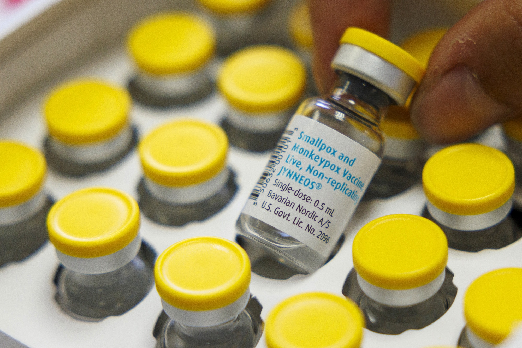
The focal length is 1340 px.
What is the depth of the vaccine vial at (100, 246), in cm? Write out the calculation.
Endpoints: (100, 187), (100, 320)
Actual size ≈ 2.1 cm
Size in pixels = 320 − 187 = 133 px
Distance from the camera = focal length × actual size ÷ size in pixels = 1340 × 2.1 ÷ 133 = 21.2 cm
